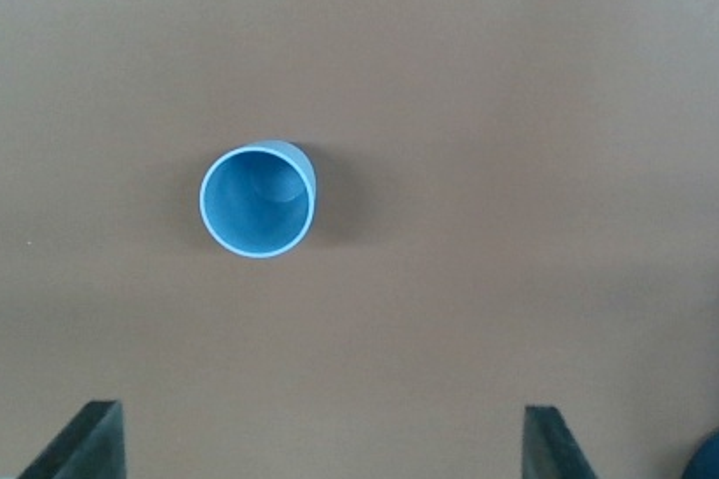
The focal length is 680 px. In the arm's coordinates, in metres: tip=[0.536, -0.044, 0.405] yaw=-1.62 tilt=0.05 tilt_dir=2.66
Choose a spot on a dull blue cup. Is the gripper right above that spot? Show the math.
Dull blue cup: at (256, 200)
Where the gripper would land: (367, 166)
Offset right in the image ≈ -0.091 m
Offset up in the image ≈ -0.025 m
Image right, in the arm's axes = (cos(yaw), sin(yaw)) = (cos(-1.62), sin(-1.62)) = (-0.049, -0.999)
Image up, in the arm's axes = (-sin(yaw), cos(yaw)) = (0.999, -0.049)
Move = offset right × image right + offset up × image up = -0.091 × (-0.049, -0.999) + (-0.025) × (0.999, -0.049) = (-0.021, 0.092) m
Target = tip + move = (0.536, -0.044) + (-0.021, 0.092) = (0.515, 0.048) m
Length of the move = √((-0.021)² + 0.092²) = 0.094 m
Lined up (within 0.02 m)? 0.094 ≥ 0.02, so no
